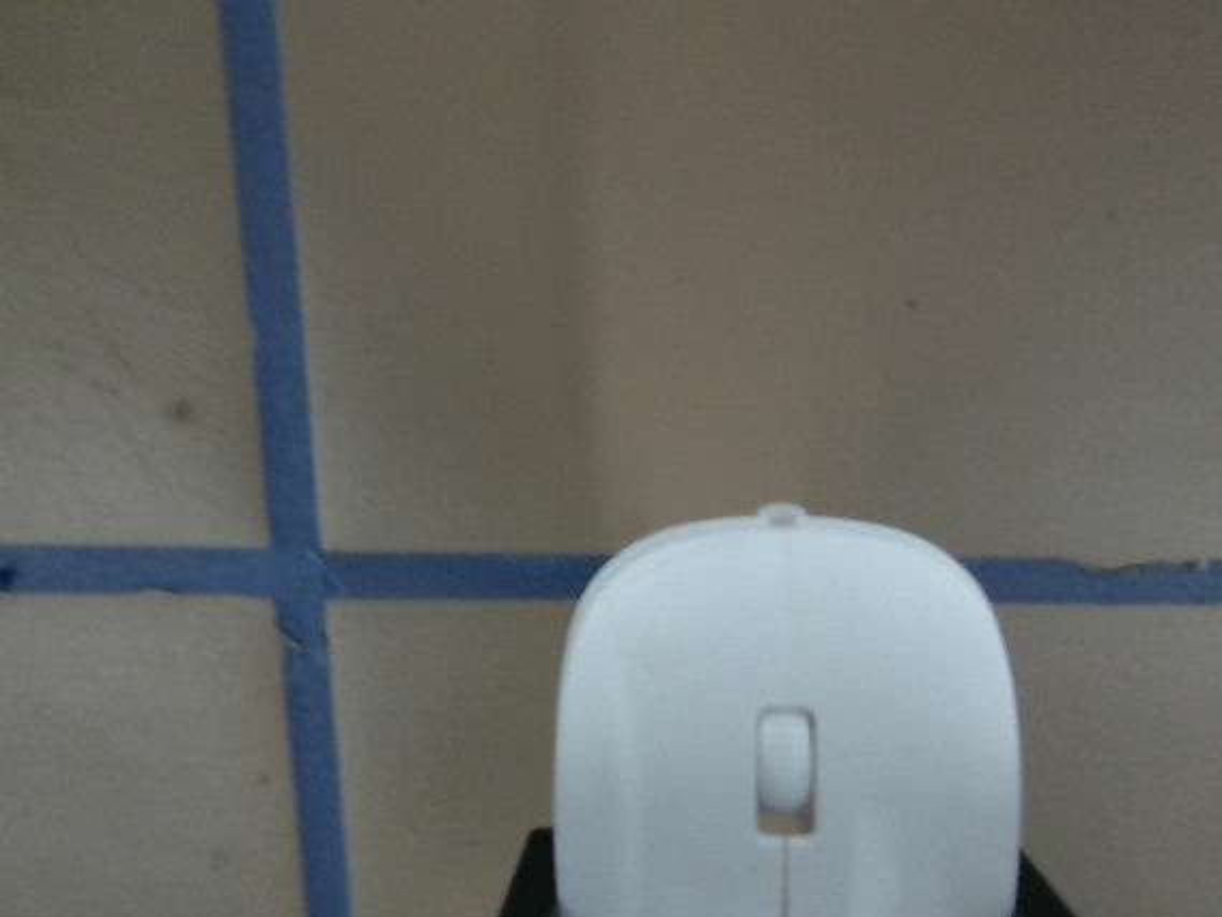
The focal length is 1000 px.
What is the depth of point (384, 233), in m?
0.187
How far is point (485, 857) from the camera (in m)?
0.220
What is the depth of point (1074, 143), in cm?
18.9
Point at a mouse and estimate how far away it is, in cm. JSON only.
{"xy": [786, 732], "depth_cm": 12.6}
